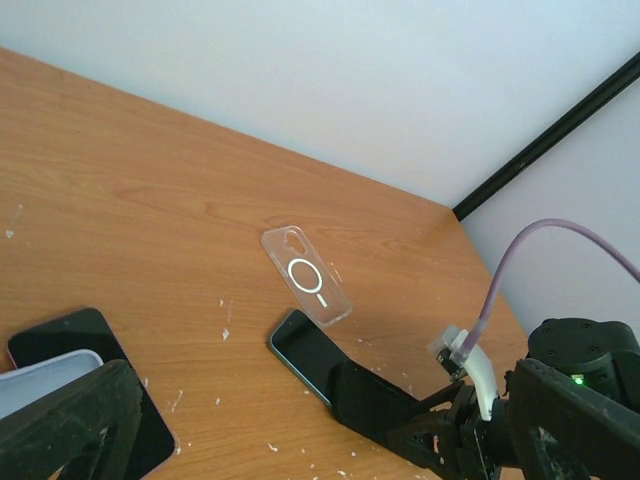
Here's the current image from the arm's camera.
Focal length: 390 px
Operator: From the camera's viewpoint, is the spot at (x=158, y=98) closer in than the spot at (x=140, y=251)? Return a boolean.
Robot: false
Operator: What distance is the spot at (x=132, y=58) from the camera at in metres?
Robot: Depth: 0.539 m.
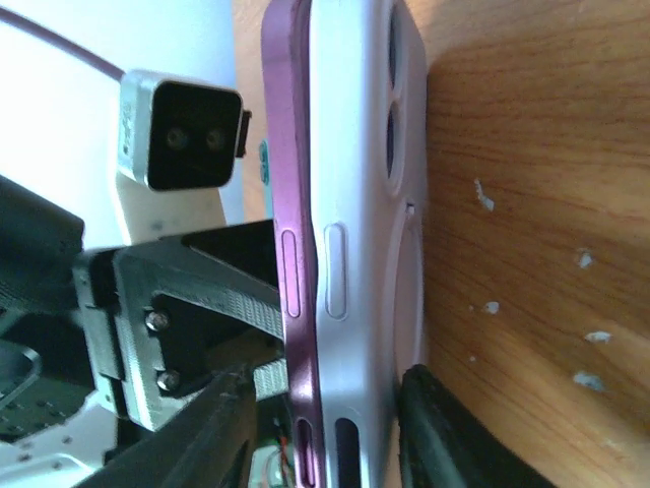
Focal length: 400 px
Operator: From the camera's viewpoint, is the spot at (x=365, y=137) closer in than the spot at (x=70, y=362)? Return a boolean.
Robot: true
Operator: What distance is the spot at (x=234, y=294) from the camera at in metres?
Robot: Depth: 0.118 m.
